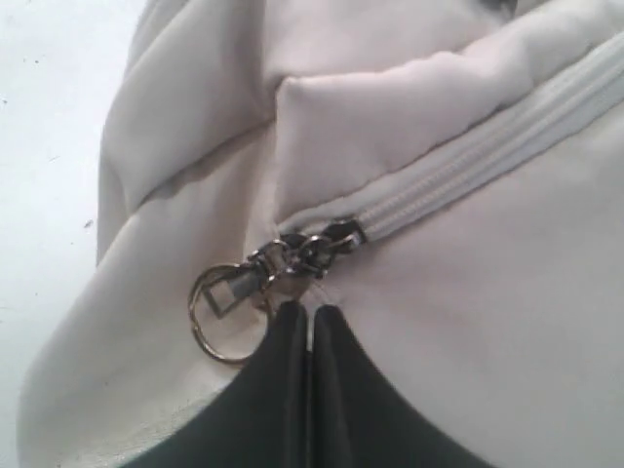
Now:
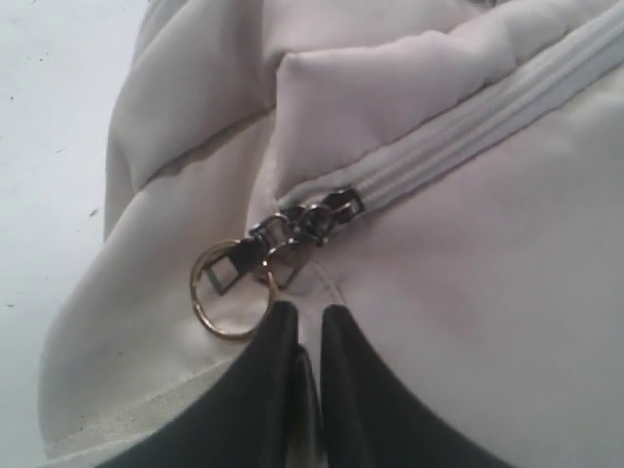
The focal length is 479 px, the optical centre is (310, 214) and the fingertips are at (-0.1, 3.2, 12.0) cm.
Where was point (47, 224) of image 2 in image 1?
[40, 234]
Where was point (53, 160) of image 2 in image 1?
[47, 166]
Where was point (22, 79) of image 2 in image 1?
[18, 81]
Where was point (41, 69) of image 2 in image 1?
[36, 72]
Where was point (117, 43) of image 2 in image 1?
[118, 45]
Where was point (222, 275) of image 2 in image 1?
[220, 299]
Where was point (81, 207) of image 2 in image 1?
[75, 217]
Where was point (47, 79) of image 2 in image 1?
[43, 82]
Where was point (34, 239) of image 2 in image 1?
[26, 249]
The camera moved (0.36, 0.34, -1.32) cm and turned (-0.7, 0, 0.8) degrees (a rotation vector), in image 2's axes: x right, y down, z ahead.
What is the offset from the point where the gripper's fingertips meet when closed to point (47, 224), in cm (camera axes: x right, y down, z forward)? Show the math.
In image 1: (40, 234)
Lens distortion: small
Corrected for the turn = (40, 234) rotated by (0.7, 0, -0.8) degrees = (40, 232)
Shift in y = 232 - 224 = 8 px, too small to triangulate
Depth: about 26.1 cm
Right of the camera = (x - centre x) * depth / focal length = (47 - 310) * 26.1 / 479 = -14.3 cm
Down from the camera = (y - centre y) * depth / focal length = (224 - 214) * 26.1 / 479 = 0.5 cm
From the fingertips = (right, down, depth) - fingertips = (-14.3, 0.5, 26.1) - (-0.1, 3.2, 12.0) = (-14.2, -2.7, 14.1) cm
If I closed now, would that point be between the fingertips? no
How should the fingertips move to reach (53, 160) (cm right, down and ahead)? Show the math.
In image 1: (47, 166)
Lens distortion: small
Corrected for the turn = (47, 166) rotated by (0.7, 0, -0.8) degrees = (46, 164)
Shift in x = 46 - 53 = -7 px, too small to triangulate
Depth: about 27.2 cm
Right of the camera = (x - centre x) * depth / focal length = (53 - 310) * 27.2 / 479 = -14.6 cm
Down from the camera = (y - centre y) * depth / focal length = (160 - 214) * 27.2 / 479 = -3.1 cm
From the fingertips = (right, down, depth) - fingertips = (-14.6, -3.1, 27.2) - (-0.1, 3.2, 12.0) = (-14.5, -6.3, 15.2) cm
If I closed now, would that point be between the fingertips? no
